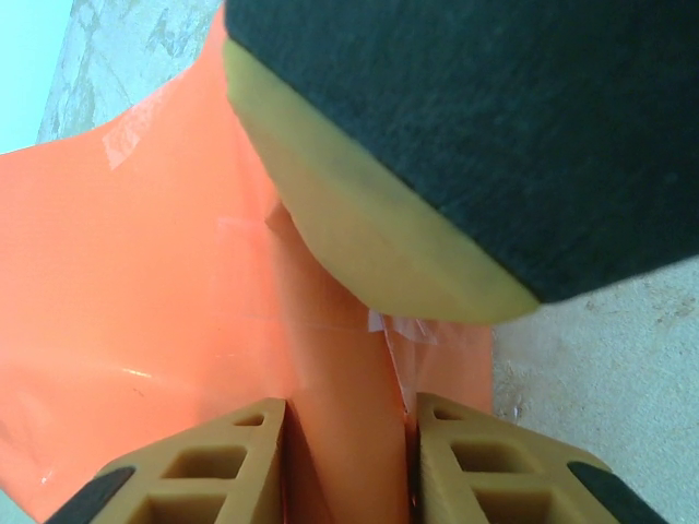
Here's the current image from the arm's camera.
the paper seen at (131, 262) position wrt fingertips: left: 0.07 meters, up: 0.01 meters, forward: 0.04 meters
